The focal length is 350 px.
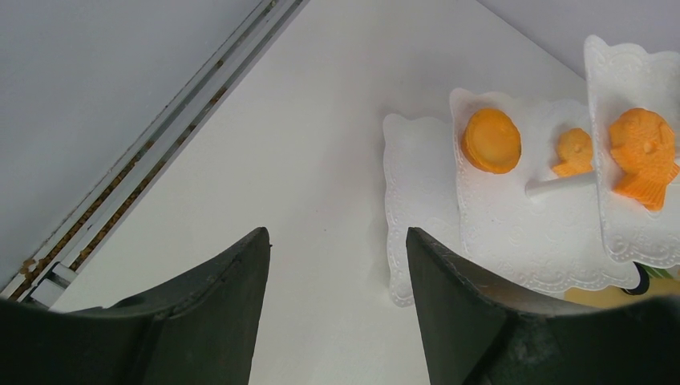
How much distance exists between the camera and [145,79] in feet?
1.279

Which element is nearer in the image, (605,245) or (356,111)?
(605,245)

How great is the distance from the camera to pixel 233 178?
41.4cm

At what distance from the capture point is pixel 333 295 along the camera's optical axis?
409mm

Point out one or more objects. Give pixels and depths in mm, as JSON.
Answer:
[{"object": "round orange toy tart", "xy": [491, 139], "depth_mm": 304}]

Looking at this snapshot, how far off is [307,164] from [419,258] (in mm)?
329

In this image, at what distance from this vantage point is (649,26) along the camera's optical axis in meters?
0.472

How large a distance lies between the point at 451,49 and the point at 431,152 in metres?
0.186

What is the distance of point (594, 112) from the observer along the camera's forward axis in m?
0.214

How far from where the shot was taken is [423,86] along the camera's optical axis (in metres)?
0.504

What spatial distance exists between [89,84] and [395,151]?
338mm

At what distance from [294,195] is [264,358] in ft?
0.618

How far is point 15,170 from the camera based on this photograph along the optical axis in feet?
0.988

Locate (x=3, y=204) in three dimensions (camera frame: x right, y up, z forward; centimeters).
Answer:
(-30.7, -1.0, 31.0)

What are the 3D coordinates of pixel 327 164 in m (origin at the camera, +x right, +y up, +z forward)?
(-0.018, 0.039, 0.444)

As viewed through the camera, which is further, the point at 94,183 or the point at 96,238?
the point at 94,183

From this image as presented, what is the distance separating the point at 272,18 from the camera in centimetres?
51.0

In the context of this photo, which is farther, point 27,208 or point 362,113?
point 362,113
